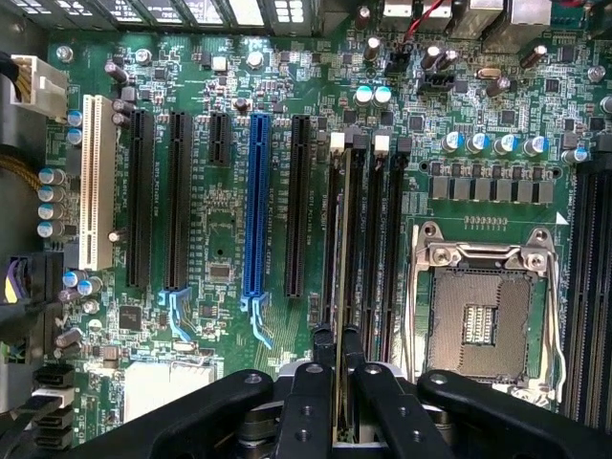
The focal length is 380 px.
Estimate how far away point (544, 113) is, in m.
0.188
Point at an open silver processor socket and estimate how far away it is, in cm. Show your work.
Location: (483, 311)
Opposite edges: (403, 308), (558, 316)
Apparent size = √((558 - 403)² + (316 - 308)²) = 155 px
Actual size ≈ 7.7 cm
Distance from the camera = focal length · actual size / apparent size = 380 · 7.7 / 155 = 18.9 cm
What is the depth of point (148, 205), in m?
0.196
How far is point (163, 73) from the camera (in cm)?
19.4
